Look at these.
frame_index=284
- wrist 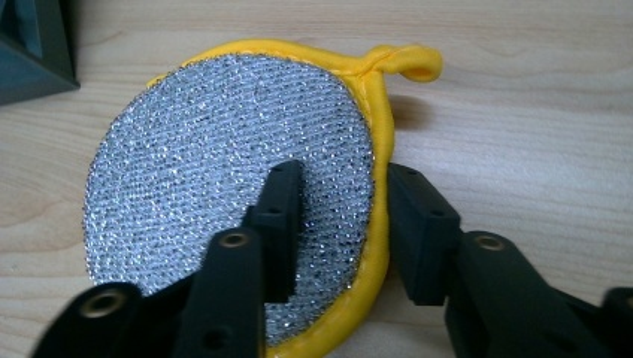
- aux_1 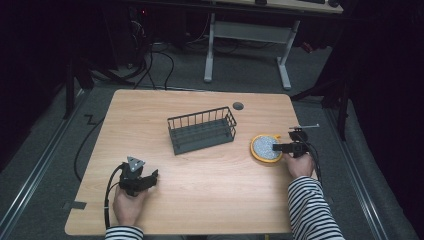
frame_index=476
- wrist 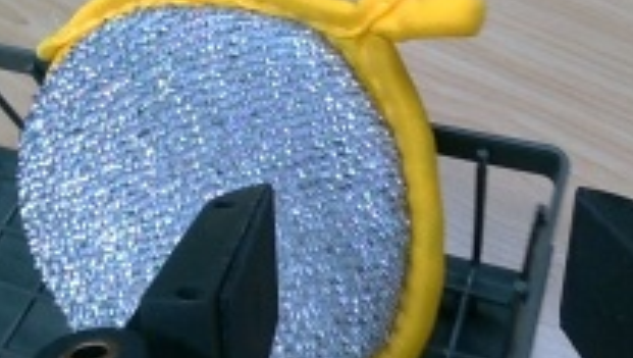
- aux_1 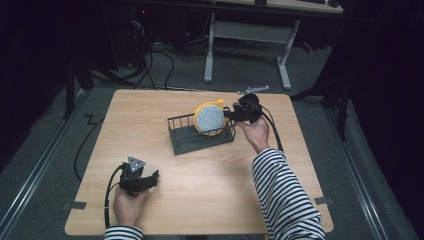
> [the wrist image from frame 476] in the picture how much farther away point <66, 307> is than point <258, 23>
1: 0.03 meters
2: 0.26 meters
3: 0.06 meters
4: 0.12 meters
1
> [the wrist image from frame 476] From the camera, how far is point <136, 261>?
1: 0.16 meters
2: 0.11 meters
1
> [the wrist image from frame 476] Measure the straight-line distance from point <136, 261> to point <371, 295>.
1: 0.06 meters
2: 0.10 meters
1
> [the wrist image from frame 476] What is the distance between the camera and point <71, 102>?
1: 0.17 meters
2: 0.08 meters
1
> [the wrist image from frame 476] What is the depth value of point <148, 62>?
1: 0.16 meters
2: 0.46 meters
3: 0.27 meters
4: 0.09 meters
1
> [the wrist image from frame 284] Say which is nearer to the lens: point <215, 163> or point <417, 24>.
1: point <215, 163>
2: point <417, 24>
1
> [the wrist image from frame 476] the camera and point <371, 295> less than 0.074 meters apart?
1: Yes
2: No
2
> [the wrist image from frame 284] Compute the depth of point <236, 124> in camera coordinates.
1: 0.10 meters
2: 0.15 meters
1
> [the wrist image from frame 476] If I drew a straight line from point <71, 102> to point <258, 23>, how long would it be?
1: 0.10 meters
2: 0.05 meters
2
